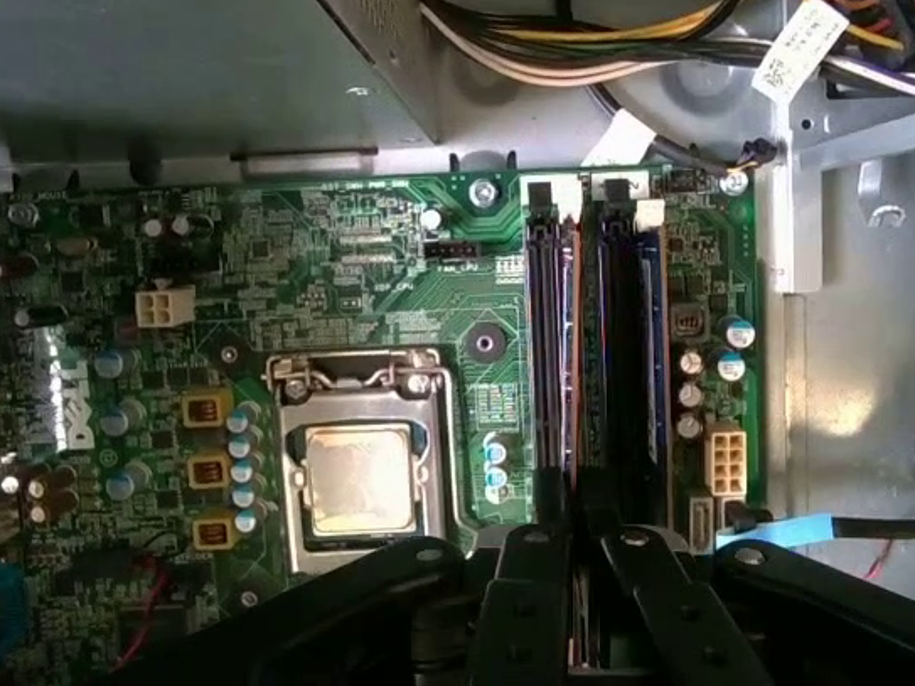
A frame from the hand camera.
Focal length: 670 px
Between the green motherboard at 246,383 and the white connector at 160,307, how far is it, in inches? Close to 1.3 in.
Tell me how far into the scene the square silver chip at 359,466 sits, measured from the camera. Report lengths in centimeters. 19.2 cm, roughly.
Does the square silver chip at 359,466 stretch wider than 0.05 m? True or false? false
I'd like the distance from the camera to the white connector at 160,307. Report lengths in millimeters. It's roughly 182 mm from the lens.
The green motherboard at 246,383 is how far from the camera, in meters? Around 0.194 m.
